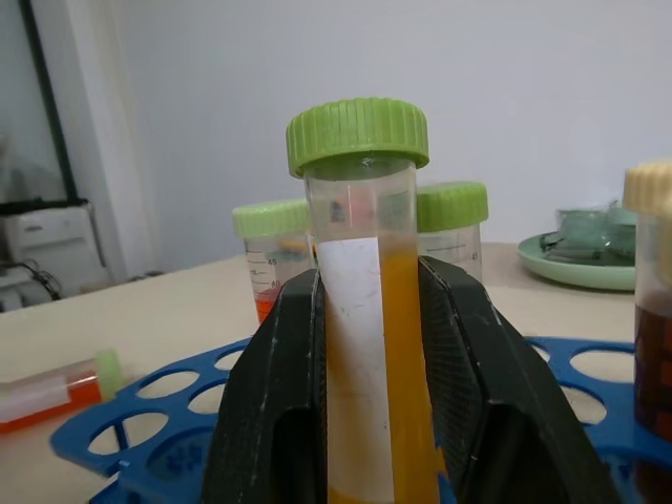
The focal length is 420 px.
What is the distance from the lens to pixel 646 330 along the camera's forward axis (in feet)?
0.400

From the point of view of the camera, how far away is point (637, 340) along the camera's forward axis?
0.412 ft

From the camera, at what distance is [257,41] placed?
2.645ft

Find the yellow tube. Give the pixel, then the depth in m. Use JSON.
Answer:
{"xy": [368, 316], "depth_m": 0.086}

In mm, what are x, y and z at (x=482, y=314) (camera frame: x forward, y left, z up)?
(69, -25, -10)

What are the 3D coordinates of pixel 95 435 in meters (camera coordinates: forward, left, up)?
(0.145, 0.083, -0.065)

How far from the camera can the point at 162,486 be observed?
0.118 meters

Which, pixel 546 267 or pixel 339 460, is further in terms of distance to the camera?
pixel 546 267

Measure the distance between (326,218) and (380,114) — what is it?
0.024m

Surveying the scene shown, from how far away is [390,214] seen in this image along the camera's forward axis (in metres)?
0.087

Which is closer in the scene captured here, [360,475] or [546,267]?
[360,475]

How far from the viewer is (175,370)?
19.7cm

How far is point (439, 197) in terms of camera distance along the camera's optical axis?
0.128 m

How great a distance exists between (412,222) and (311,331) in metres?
0.037

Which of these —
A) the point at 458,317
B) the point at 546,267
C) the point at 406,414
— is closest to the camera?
the point at 458,317

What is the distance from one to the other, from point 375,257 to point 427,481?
0.053 metres

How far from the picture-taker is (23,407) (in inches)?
9.65

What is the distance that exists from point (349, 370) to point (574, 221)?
39.1 cm
